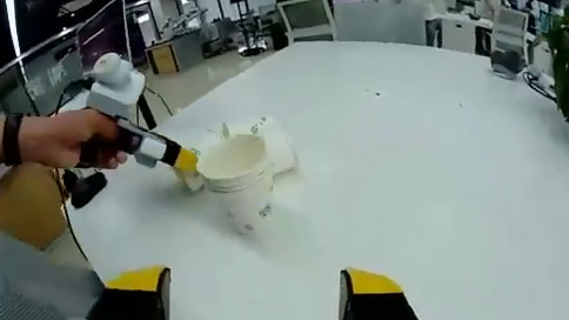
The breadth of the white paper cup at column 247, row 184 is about 6.3 centimeters.
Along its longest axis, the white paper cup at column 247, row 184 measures 9.5 centimeters.
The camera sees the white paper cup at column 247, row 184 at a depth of 22.9 centimeters.
